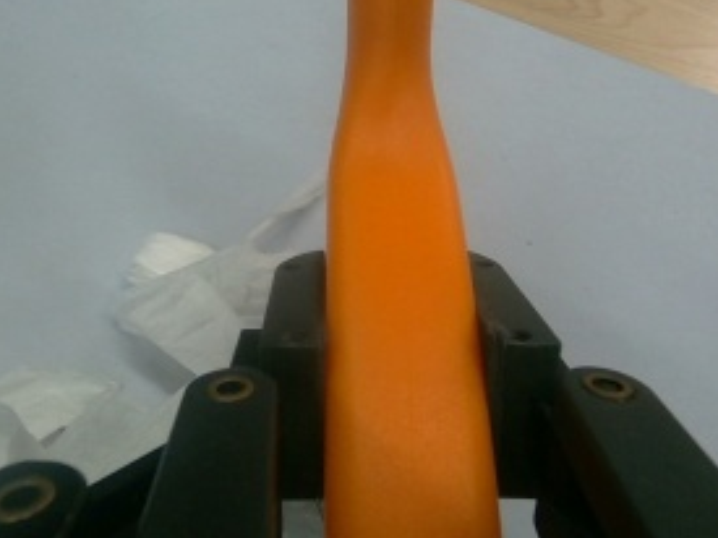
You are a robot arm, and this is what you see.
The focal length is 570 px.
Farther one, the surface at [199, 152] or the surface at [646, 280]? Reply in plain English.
Looks like the surface at [199, 152].
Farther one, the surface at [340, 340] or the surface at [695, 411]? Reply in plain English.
Looks like the surface at [695, 411].
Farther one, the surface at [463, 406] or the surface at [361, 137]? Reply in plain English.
Looks like the surface at [361, 137].
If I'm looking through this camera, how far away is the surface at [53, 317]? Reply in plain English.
Approximately 6.6 inches.
